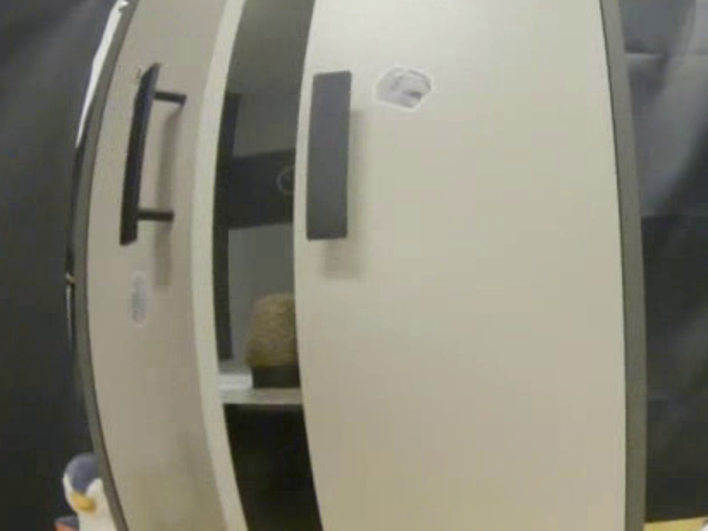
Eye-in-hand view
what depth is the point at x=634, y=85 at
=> 0.918 m
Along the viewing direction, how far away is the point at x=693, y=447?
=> 0.809 m
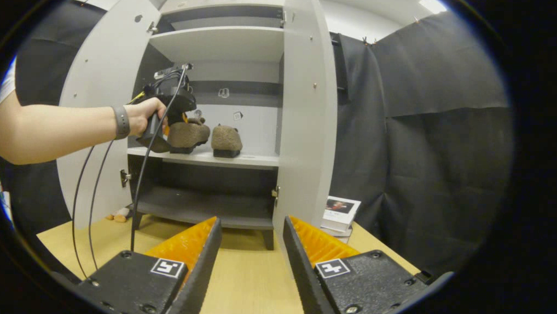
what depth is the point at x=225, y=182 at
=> 0.696 m
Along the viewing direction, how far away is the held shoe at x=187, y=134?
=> 0.376 m
